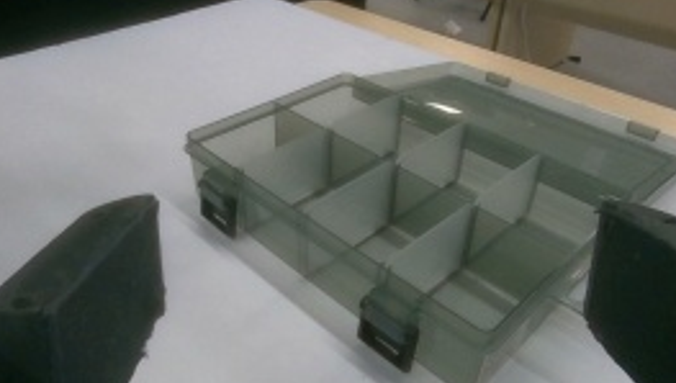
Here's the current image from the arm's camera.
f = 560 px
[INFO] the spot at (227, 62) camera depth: 491 mm
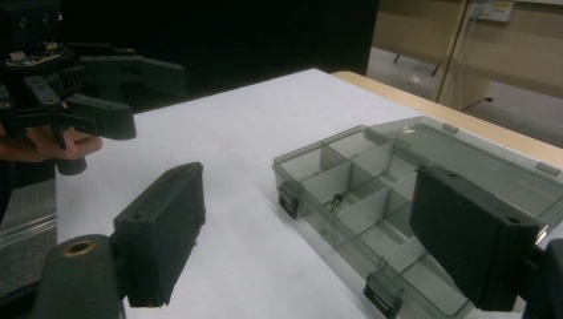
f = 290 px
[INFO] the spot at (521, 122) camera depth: 1723 mm
